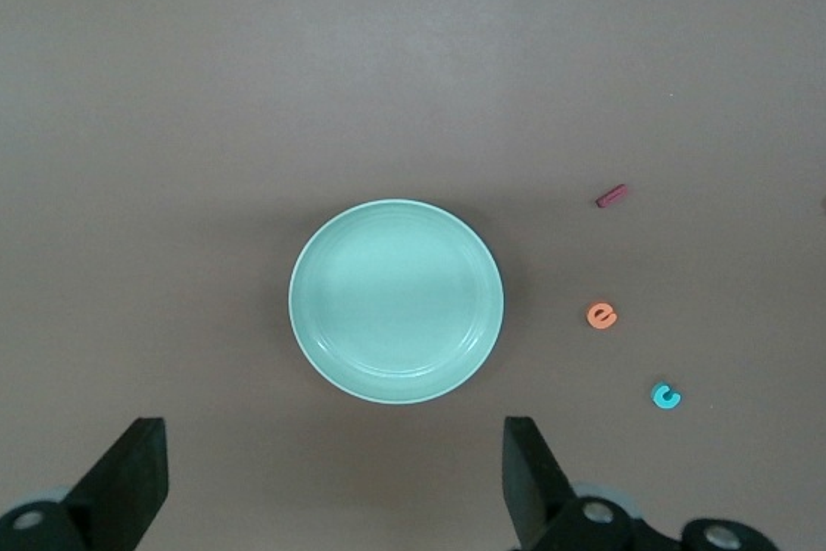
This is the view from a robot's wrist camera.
Estimate the distance between the fingertips and the green plate near [395, 288]. Answer: My estimate: 38.2 centimeters.
